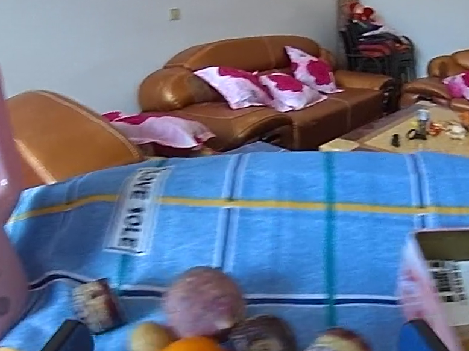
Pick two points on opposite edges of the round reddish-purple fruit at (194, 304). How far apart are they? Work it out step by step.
Actual span ≈ 4.7 cm
Edge pixels: (163, 312), (242, 292)
Apparent span = √((242 − 163)² + (312 − 292)²) = 81 px
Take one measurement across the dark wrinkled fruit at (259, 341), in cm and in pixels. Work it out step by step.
Actual span ≈ 3.9 cm
Edge pixels: (227, 335), (299, 350)
Apparent span = √((299 − 227)² + (350 − 335)²) = 74 px
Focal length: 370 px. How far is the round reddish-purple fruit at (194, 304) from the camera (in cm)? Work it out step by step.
Depth = focal length × actual span ÷ apparent span = 370 × 4.7 ÷ 81 = 21.5 cm
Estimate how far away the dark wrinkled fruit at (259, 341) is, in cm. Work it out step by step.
Depth = focal length × actual span ÷ apparent span = 370 × 3.9 ÷ 74 = 19.5 cm
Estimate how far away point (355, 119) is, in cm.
257.8
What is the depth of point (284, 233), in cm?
27.6
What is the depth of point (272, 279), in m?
0.259
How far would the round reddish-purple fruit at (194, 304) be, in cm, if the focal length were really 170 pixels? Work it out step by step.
Depth = focal length × actual span ÷ apparent span = 170 × 4.7 ÷ 81 = 9.9 cm
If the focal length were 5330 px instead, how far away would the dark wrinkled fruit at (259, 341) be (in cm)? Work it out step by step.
Depth = focal length × actual span ÷ apparent span = 5330 × 3.9 ÷ 74 = 280.9 cm
